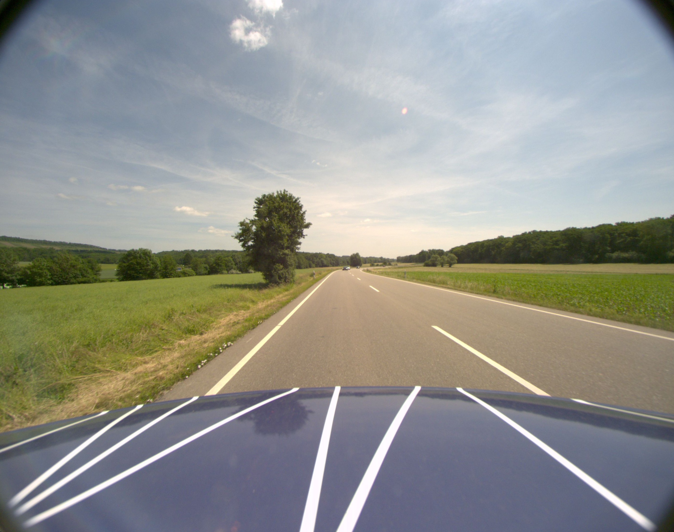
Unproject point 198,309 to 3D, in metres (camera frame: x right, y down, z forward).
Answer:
(-6.55, 1.92, 11.12)

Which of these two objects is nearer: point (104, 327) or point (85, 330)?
point (85, 330)

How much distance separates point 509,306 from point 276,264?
19.0m

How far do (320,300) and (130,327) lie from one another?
278 inches

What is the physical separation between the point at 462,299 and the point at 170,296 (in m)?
16.5

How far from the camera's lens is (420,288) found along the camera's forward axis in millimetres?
16105

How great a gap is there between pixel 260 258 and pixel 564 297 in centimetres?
2527

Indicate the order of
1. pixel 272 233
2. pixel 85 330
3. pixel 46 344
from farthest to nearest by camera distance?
pixel 272 233
pixel 85 330
pixel 46 344

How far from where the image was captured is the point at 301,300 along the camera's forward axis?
11.4 meters

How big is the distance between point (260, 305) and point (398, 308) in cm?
698

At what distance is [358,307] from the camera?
30.7 ft

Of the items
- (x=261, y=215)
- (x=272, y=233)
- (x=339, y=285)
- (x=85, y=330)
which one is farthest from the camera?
(x=261, y=215)

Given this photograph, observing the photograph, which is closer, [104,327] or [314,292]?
[104,327]

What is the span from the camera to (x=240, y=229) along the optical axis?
69.9 ft

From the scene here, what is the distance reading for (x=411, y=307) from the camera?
29.6 feet

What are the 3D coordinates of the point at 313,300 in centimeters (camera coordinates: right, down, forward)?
(-115, 153, 1119)

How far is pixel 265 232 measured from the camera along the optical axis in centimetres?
2134

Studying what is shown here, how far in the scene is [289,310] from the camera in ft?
29.3

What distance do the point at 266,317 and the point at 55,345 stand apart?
16.1 ft

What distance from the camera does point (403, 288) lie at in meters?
16.2

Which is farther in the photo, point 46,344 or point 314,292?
point 314,292

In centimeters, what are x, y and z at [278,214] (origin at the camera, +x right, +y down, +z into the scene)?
(-572, -515, 2243)

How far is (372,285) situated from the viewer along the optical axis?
775 inches
